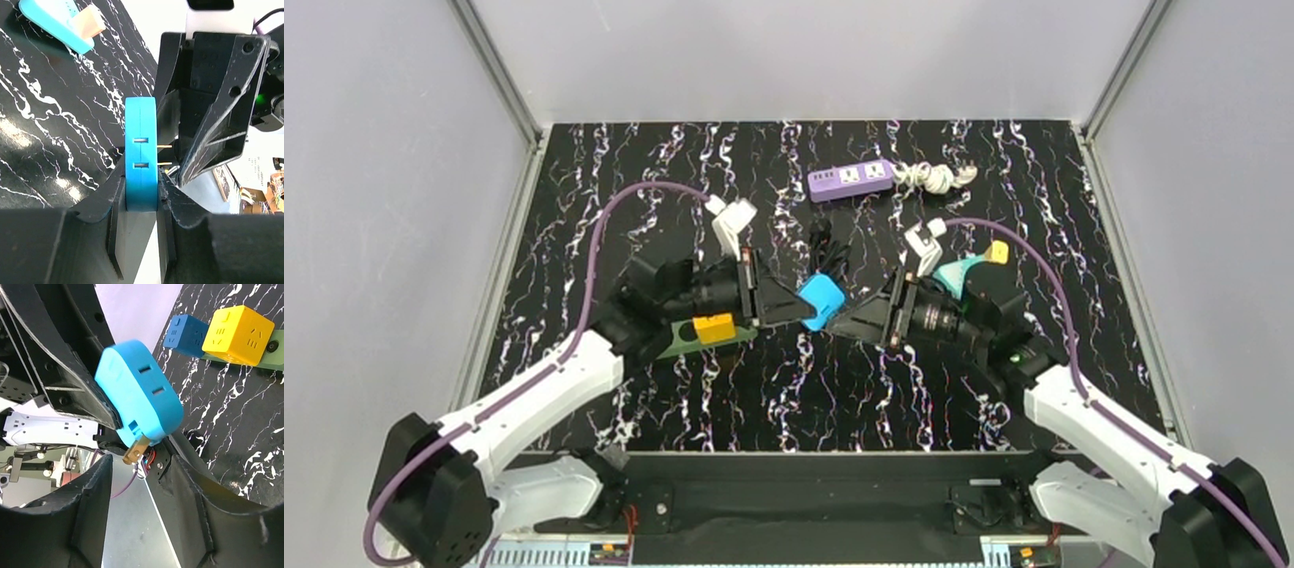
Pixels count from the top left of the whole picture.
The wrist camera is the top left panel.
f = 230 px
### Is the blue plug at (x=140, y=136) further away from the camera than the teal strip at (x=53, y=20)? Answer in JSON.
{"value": false}

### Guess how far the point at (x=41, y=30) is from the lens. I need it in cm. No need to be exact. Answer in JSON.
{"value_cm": 40}

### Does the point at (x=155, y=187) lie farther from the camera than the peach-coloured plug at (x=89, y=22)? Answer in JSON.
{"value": false}

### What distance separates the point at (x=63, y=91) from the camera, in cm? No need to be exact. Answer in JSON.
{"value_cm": 40}

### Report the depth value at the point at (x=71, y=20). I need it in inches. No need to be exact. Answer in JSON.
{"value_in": 16}

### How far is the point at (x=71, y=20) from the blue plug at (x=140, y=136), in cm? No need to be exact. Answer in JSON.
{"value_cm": 37}

